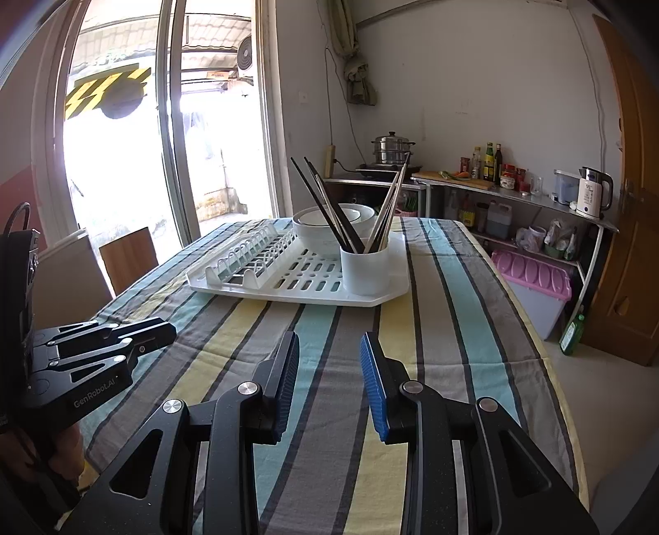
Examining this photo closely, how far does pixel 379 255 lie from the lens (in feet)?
1.060

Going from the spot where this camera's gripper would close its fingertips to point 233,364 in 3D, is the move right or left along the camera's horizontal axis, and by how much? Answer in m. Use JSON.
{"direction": "left", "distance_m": 0.107}

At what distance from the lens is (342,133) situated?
164.2 cm

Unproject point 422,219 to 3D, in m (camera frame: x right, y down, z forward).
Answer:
(0.264, -0.157, 0.662)

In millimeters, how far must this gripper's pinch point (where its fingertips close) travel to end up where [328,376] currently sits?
130

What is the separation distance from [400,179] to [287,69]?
1.454 meters

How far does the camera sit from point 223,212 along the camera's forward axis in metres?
3.161

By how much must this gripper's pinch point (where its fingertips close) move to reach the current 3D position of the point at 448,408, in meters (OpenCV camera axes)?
(0.040, 0.008, -0.059)

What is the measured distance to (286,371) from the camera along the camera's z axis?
0.093m

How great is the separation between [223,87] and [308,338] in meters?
3.768

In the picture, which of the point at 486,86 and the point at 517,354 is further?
the point at 486,86

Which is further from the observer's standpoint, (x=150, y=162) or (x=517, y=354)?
(x=150, y=162)

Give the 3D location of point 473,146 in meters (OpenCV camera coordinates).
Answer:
(0.952, -0.850, 1.297)

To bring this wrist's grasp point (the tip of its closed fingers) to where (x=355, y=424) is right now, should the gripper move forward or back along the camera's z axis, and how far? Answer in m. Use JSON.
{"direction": "forward", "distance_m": 0.062}

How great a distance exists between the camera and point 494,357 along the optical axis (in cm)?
23.0

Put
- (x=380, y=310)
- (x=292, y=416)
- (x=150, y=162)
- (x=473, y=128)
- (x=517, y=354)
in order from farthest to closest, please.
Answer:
(x=473, y=128)
(x=150, y=162)
(x=380, y=310)
(x=517, y=354)
(x=292, y=416)

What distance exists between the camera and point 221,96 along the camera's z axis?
251.9 centimetres

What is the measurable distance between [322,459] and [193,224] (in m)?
1.363

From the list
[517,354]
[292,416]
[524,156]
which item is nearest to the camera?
[292,416]

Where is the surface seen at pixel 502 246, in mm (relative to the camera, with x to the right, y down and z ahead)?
(1106, -188, 1325)

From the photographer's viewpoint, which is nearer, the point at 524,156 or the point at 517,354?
the point at 517,354

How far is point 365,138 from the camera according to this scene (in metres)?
1.783

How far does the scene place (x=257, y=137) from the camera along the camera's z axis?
1459mm

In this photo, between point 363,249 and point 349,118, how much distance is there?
171.2 cm

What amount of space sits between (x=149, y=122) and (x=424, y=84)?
1740 mm

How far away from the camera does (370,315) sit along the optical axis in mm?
323

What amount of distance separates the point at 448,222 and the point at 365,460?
64.9cm
